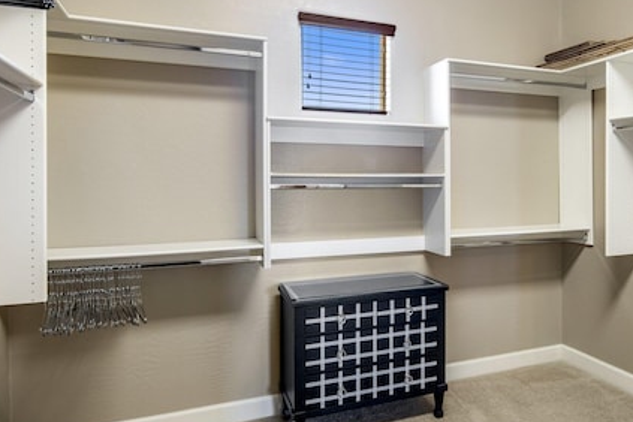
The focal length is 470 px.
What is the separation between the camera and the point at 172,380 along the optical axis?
104 inches

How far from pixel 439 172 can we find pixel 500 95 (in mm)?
838

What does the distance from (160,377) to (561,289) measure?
270 centimetres

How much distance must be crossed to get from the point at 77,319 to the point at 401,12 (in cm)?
244

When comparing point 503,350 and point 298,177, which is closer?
point 298,177

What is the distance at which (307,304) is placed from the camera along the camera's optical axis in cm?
237

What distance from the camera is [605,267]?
2.91m

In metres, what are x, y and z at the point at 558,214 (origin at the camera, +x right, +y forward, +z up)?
(1.76, 3.20, -0.03)

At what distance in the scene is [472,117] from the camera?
3.02 m

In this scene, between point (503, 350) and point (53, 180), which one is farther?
point (503, 350)

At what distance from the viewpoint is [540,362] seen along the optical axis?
3225mm

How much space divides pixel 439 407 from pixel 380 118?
1.71 meters

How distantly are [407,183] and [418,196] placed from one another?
0.37ft

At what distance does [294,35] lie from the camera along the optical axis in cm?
269

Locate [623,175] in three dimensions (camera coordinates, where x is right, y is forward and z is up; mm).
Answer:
(1839, 2589, 208)

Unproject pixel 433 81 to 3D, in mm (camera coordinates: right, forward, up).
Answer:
(728, 2794, 805)

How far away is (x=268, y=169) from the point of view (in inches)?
94.2

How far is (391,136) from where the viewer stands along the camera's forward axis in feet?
9.36

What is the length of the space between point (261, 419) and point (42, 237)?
1482 millimetres

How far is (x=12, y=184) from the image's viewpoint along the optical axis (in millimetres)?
1996

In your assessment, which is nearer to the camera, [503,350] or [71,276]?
[71,276]
